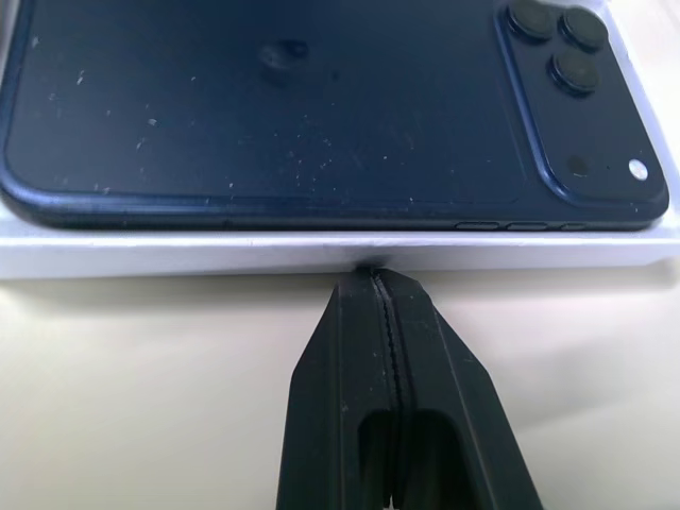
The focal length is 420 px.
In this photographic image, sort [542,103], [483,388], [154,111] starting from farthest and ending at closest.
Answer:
[542,103] > [154,111] > [483,388]

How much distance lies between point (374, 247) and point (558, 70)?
0.262 ft

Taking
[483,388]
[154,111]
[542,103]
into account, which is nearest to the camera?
[483,388]

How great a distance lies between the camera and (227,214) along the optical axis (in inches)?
3.11

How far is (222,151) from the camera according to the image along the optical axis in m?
0.08

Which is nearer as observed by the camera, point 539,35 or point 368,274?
point 368,274

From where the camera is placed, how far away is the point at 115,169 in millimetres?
78

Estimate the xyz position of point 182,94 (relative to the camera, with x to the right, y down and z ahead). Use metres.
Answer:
(-0.032, -0.033, 0.086)

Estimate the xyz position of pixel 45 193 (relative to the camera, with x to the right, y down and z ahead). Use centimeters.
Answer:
(-5.2, -1.1, 7.4)

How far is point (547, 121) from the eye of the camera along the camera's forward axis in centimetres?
11.2

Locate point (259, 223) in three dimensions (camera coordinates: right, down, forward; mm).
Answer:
(-15, -6, 82)

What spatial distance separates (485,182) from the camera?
0.10 m

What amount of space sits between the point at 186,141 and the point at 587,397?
0.393 feet

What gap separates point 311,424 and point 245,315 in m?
0.04

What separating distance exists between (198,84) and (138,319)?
0.169ft

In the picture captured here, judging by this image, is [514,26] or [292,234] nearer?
[292,234]

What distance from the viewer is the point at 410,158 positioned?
9.3 cm

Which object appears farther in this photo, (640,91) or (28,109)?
(640,91)

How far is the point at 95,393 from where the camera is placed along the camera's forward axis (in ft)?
0.29

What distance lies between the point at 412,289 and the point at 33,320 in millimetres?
79

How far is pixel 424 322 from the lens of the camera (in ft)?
0.23

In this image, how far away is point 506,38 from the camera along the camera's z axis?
12.0cm
